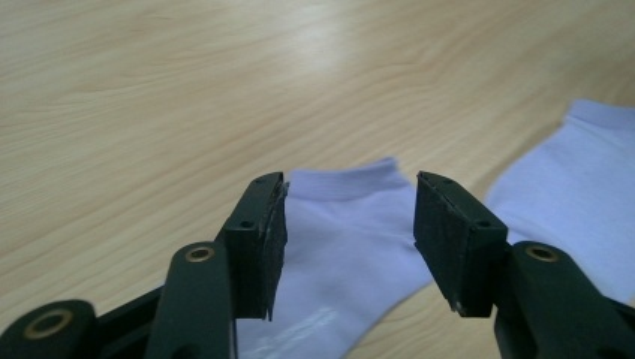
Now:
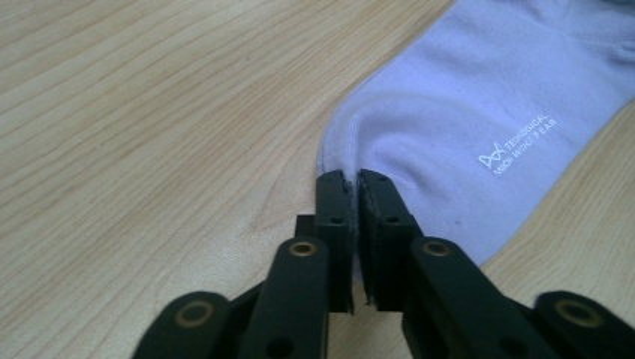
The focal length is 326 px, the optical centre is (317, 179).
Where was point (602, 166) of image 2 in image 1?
out of view
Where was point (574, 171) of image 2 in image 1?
out of view
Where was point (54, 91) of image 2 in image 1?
[293, 157]
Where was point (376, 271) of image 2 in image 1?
on the gripper
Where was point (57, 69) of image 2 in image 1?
[293, 143]
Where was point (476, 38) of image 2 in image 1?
[590, 141]
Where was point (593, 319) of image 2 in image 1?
on the gripper
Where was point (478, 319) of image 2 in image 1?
on the gripper
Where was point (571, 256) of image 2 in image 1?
out of view
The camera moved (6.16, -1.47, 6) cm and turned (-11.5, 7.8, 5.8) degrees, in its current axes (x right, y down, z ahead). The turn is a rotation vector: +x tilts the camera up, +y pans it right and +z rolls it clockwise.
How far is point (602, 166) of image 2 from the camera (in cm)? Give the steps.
Same point in image 1: out of view, so can't triangulate
Estimated depth ≈ 14.0 cm
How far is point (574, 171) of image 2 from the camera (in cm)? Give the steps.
Same point in image 1: out of view, so can't triangulate
Estimated depth ≈ 13.5 cm
